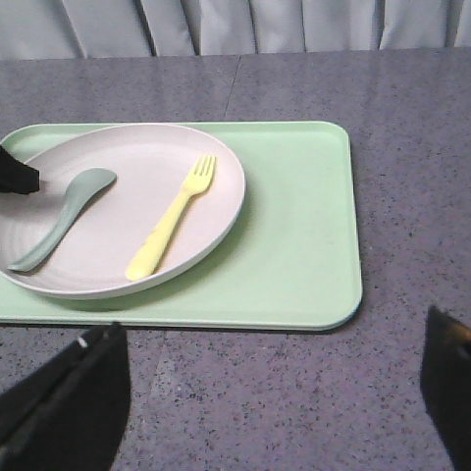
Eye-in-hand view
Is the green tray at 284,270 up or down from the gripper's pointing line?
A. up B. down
B.
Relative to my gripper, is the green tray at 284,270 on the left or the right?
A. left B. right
B.
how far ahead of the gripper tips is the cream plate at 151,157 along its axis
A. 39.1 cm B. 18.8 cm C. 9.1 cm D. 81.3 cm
A.
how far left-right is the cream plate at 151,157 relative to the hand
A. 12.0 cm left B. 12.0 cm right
A.
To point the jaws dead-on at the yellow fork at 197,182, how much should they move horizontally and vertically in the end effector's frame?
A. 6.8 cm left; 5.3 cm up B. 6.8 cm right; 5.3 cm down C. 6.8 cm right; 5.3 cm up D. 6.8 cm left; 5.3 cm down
D.
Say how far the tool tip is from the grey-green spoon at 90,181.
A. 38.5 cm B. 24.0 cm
A.
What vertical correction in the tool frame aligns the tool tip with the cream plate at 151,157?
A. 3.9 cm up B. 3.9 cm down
B.
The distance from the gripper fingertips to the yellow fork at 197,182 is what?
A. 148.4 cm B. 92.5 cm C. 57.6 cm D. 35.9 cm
D.
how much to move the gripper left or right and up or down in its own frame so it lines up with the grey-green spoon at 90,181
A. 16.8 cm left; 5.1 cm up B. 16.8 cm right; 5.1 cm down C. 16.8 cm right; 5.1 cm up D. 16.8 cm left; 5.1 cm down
D.
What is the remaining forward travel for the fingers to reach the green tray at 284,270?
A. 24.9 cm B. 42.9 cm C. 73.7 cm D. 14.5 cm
A.
